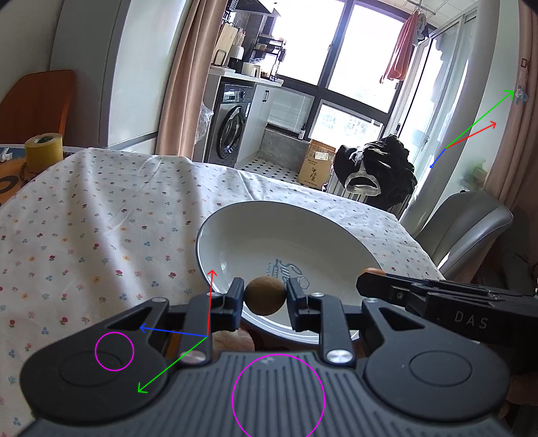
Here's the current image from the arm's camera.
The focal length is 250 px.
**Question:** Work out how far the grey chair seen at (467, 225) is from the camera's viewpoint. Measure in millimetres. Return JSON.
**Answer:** {"estimate_mm": 860}

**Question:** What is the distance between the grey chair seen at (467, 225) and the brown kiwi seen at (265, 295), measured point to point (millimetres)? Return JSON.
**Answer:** {"estimate_mm": 1167}

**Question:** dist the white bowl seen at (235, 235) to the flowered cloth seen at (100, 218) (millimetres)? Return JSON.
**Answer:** {"estimate_mm": 162}

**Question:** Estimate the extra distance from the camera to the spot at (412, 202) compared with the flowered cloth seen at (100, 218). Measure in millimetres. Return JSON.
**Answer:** {"estimate_mm": 952}

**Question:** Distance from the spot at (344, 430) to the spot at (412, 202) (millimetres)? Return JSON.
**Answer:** {"estimate_mm": 1408}

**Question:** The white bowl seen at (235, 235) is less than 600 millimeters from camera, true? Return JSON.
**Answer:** {"estimate": true}

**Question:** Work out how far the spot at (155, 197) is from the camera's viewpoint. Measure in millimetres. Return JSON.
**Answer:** {"estimate_mm": 330}

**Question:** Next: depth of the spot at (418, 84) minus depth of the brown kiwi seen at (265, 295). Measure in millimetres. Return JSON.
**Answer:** {"estimate_mm": 1468}

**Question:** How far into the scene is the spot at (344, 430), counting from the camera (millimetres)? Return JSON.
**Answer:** {"estimate_mm": 34}

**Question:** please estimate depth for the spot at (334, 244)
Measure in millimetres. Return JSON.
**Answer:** {"estimate_mm": 315}

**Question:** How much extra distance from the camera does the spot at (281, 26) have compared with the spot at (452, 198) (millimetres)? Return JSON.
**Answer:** {"estimate_mm": 1190}

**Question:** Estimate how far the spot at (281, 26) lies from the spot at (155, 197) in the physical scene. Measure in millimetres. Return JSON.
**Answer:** {"estimate_mm": 2906}

